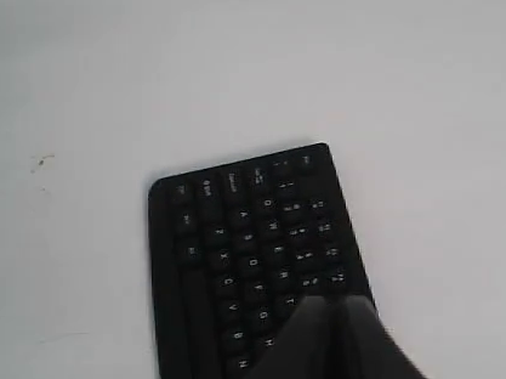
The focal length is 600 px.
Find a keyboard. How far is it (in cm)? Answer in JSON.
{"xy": [251, 235], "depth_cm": 42.0}
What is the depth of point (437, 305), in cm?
41.0
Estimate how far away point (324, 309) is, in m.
0.109
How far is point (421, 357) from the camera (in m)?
0.395
